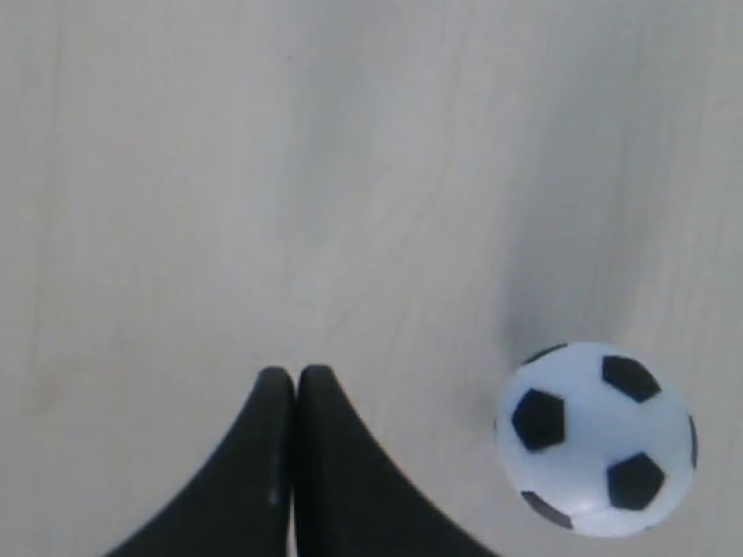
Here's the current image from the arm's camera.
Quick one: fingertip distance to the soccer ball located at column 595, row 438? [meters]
Close to 0.049 m.
